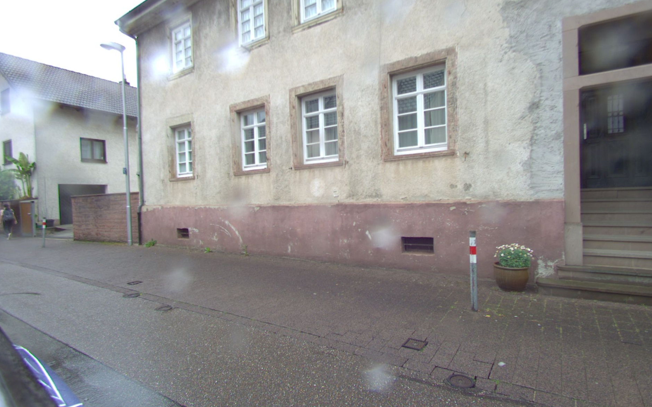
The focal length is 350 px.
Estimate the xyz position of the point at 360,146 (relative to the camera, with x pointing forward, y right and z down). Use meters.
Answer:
(6.67, 0.66, -1.06)

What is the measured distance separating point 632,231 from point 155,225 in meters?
11.2

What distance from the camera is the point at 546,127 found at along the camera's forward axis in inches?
196

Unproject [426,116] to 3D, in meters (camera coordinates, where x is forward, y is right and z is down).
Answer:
(6.21, 1.79, -1.51)

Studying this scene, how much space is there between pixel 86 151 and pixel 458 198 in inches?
842

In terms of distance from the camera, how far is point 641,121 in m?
5.79

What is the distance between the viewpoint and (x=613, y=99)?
6.08 meters

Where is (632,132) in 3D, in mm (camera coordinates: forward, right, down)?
(5892, 5154, -1158)

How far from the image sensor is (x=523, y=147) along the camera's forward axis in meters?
5.13

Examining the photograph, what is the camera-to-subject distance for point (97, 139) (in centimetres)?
1983

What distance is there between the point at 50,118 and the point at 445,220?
2081 centimetres

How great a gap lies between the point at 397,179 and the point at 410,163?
0.36 metres

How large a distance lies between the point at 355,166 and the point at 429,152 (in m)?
1.47

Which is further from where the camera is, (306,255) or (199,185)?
(199,185)

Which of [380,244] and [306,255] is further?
[306,255]

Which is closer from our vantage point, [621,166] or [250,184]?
[621,166]

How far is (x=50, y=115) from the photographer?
17911 mm

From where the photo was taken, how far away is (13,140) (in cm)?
1872

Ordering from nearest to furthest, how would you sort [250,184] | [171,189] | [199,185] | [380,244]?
[380,244] → [250,184] → [199,185] → [171,189]

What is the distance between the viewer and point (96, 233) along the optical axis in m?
12.6

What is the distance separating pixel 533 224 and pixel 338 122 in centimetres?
382

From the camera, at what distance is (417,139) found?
6635 mm

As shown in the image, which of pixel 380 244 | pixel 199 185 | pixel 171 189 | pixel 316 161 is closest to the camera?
pixel 380 244
